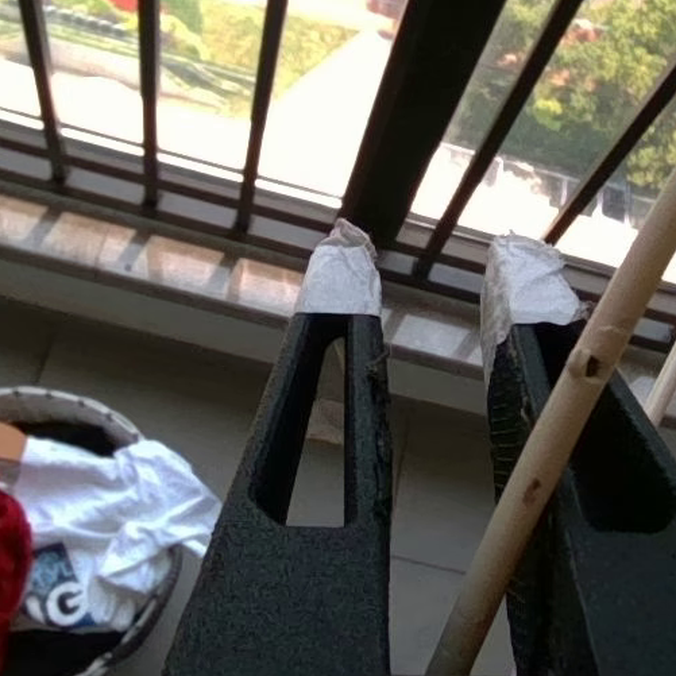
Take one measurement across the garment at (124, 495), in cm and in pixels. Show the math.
Actual size: about 15.8 cm
Endpoints: (62, 546), (176, 453)
Size in pixels = sqrt((176 - 62)^2 + (546 - 453)^2) = 147 px
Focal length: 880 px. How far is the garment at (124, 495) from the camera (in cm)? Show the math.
Distance = focal length * actual size / size in pixels = 880 * 15.8 / 147 = 94.6 cm
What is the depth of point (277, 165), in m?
1.174
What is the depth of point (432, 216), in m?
1.200
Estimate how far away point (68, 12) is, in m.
0.943
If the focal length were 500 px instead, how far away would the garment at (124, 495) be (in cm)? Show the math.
Distance = focal length * actual size / size in pixels = 500 * 15.8 / 147 = 53.7 cm
